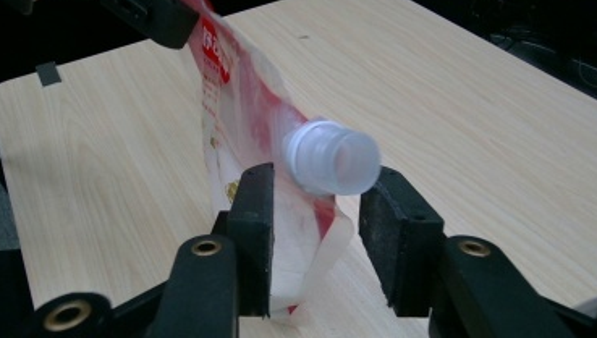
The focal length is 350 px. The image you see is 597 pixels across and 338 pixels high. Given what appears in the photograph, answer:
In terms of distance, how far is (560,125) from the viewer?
398mm

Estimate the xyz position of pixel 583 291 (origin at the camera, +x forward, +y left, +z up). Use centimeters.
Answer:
(27.6, -21.9, -9.5)

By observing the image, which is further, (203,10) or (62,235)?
(62,235)

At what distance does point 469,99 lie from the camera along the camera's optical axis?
0.42 meters

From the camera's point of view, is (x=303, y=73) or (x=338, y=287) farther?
(x=303, y=73)

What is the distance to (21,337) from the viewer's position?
50 millimetres

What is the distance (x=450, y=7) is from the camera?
141.2 centimetres

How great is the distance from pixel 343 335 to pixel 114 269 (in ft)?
0.59

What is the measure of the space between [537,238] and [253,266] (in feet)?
1.04

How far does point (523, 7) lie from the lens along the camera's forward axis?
168.0 cm

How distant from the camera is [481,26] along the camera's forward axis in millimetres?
1573

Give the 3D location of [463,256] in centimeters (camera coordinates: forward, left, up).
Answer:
(6.7, -3.1, -1.7)

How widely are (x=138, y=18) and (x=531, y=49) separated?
1.92 m

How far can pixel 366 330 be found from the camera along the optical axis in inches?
9.83

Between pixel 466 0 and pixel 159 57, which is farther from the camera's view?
pixel 466 0

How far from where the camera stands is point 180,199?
0.31m
